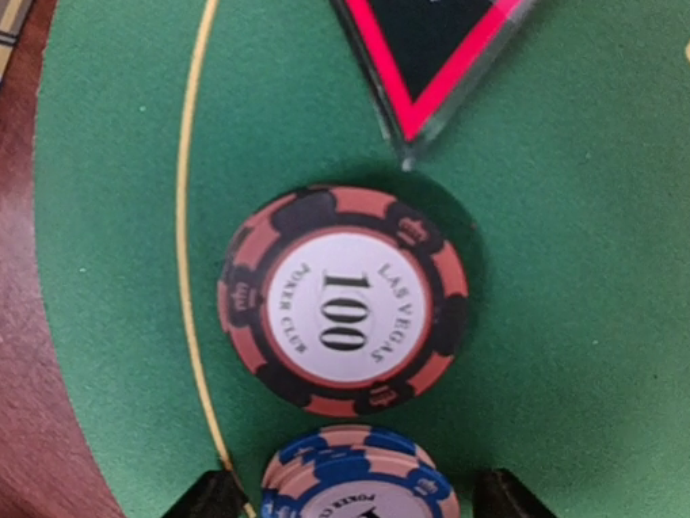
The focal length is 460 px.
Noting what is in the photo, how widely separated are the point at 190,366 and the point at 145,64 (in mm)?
60

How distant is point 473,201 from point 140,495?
0.103 meters

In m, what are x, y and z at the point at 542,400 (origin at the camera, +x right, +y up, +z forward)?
(0.042, -0.030, 0.088)

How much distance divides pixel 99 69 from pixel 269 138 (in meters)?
0.038

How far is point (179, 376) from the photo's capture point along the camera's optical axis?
3.50 inches

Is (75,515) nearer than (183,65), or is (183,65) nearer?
(183,65)

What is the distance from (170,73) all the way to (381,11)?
40 mm

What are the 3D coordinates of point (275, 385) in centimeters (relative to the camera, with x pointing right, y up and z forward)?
(-1.2, -2.2, 7.7)

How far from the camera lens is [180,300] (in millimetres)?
85

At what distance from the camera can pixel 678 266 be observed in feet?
0.267

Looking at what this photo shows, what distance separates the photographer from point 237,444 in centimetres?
9.2

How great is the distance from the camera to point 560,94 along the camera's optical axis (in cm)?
7.5

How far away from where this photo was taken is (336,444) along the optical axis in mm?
86

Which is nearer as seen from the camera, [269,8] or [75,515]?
[269,8]

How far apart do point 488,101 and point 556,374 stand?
57mm

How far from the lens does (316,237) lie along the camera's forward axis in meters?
0.071

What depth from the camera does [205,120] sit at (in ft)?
0.254

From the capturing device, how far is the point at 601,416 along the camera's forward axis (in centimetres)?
8.9

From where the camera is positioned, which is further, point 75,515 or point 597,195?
point 75,515

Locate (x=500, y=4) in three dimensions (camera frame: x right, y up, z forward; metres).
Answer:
(0.025, 0.040, 0.063)

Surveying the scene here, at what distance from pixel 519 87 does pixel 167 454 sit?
106 millimetres
